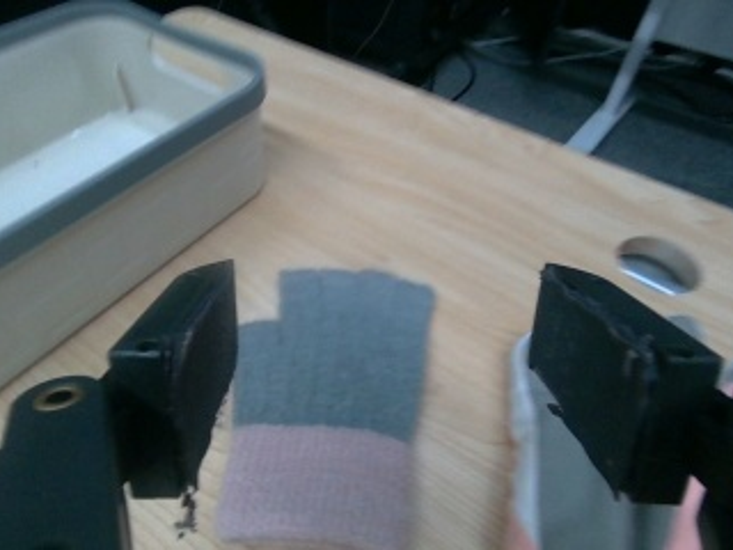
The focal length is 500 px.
Which is the more distant of the spot at pixel [262, 49] and the pink cuff at [317, 486]?
spot at pixel [262, 49]

Which is the more distant of the spot at pixel [271, 452] and the spot at pixel [337, 328]?
spot at pixel [337, 328]

Which is the more distant of the spot at pixel [635, 280] and the spot at pixel [285, 120]?
spot at pixel [285, 120]

What distance separates the pink cuff at [317, 486] from the spot at pixel [285, 120] in centimetres?
30.8

Checking: how far is the spot at pixel [99, 248] from my camera right now in centimetres?
25.4

Estimate the distance between the camera and the spot at pixel [450, 383]. Give it in centimetres.
26.7

